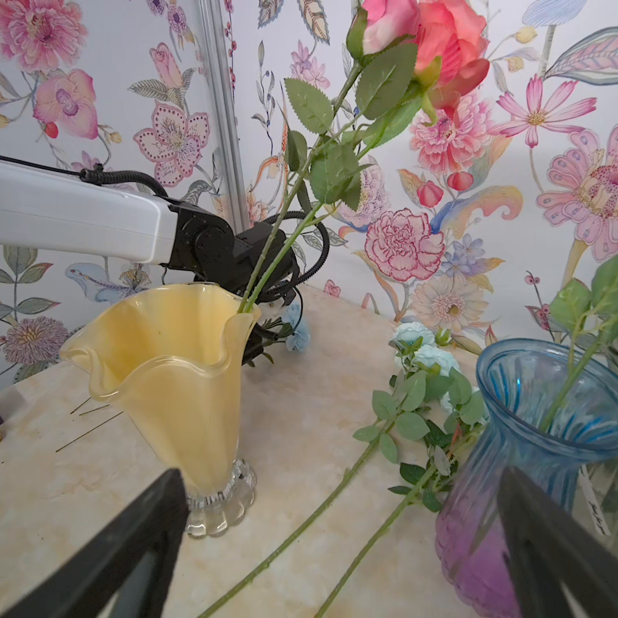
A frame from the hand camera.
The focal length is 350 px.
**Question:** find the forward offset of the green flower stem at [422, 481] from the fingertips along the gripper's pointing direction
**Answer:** 0.197 m.

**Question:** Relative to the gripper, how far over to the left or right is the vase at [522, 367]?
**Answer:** Right: 0.141 m.

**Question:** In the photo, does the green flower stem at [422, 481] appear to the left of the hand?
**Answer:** No.

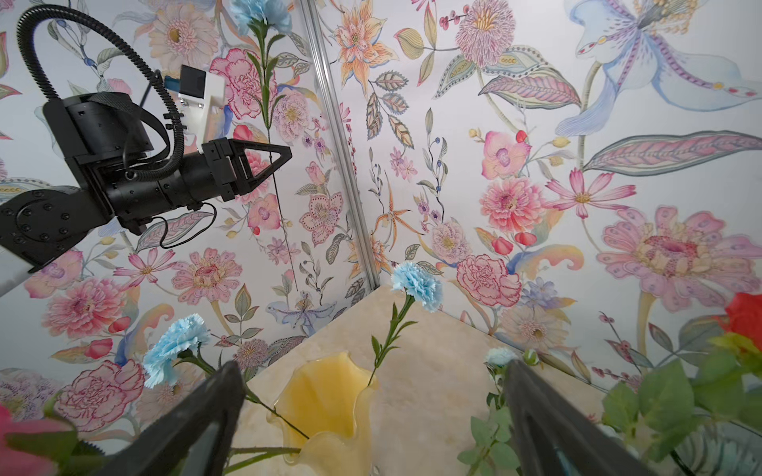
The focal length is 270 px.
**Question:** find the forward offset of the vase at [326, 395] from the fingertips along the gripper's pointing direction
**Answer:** 0.203 m.

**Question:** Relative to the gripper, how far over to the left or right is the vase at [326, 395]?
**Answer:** Left: 0.074 m.

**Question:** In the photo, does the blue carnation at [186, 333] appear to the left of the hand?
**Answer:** Yes.

